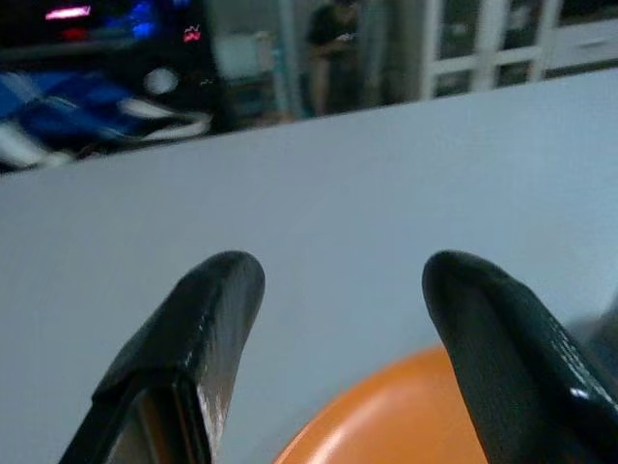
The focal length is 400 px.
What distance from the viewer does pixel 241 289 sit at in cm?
9.0

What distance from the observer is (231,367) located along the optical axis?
81 mm

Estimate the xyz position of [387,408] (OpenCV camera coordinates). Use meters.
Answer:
(0.037, 0.086, 0.191)

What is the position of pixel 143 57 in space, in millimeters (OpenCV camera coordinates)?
(-369, -379, 856)

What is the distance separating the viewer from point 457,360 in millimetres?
88

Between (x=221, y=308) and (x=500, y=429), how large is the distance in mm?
54

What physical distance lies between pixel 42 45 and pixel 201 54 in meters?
0.325

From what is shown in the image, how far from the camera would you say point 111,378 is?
0.204 ft

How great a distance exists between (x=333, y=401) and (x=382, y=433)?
2.7 centimetres

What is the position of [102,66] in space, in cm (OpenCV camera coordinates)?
(-45.5, -35.8, 85.1)

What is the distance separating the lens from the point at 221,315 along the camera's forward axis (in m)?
0.073

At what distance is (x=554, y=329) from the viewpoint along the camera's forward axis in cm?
6.5

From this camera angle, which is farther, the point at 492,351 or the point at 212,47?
the point at 212,47

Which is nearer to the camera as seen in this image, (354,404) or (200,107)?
(354,404)

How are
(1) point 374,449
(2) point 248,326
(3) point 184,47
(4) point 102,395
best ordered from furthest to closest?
(3) point 184,47 > (1) point 374,449 > (2) point 248,326 > (4) point 102,395

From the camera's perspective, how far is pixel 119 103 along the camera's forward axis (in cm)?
82.0

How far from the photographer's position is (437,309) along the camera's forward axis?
0.097 meters

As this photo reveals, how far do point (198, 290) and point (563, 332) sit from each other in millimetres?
64

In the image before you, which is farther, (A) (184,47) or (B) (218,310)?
(A) (184,47)

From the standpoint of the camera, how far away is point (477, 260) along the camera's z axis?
88 mm

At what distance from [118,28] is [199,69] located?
7.42 inches

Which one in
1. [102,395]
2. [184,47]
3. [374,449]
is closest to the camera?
[102,395]

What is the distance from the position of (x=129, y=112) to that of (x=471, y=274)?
885 millimetres
